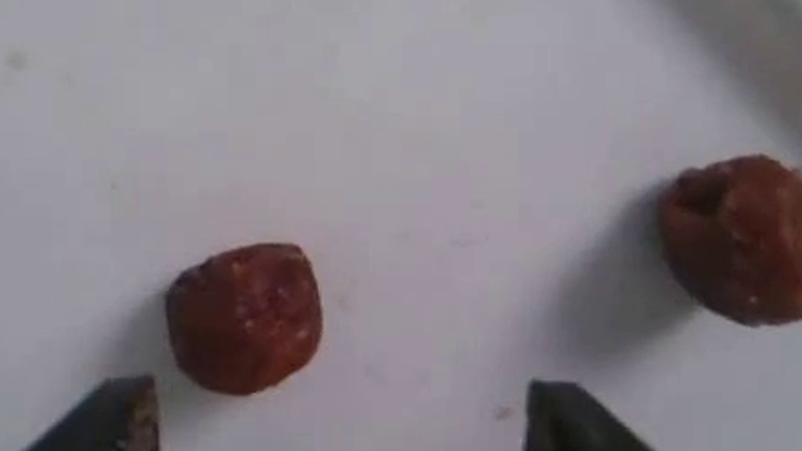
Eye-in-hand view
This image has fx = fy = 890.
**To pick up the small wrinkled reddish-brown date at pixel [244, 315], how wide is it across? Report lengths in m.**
roughly 0.026 metres

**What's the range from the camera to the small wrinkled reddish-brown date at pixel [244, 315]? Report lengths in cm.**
roughly 14.1 centimetres

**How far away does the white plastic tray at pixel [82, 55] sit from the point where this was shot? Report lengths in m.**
roughly 0.149 metres

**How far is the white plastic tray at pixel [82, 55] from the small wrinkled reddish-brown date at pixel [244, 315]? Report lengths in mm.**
roughly 51 millimetres

